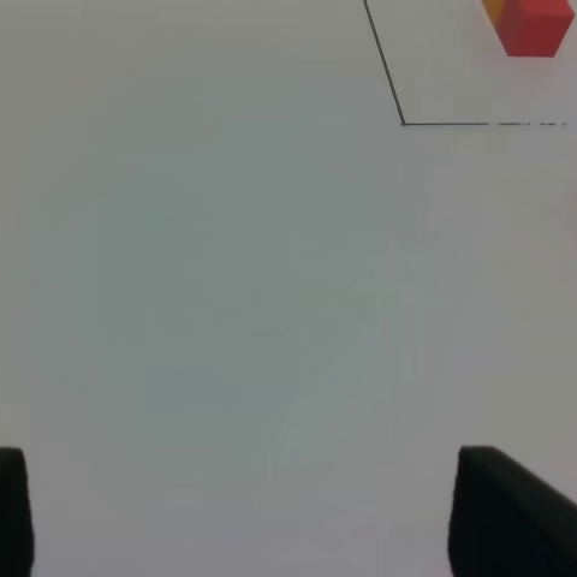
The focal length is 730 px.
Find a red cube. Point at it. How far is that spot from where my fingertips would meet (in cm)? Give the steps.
Where the fingertips would meet: at (249, 470), depth ≈ 12.4 cm
Red cube: at (533, 27), depth ≈ 59.5 cm
Forward = object depth − fingertip depth = 59.5 − 12.4 = 47.1 cm
Right of the fingertips ≈ 24.2 cm
Down from the fingertips ≈ -24.5 cm
Distance = √(forward² + right² + down²) = √(47.1² + 24.2² + (-24.5)²) = 58.3 cm
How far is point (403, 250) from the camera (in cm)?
46.3
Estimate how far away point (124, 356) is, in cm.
39.6
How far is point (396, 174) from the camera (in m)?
0.51
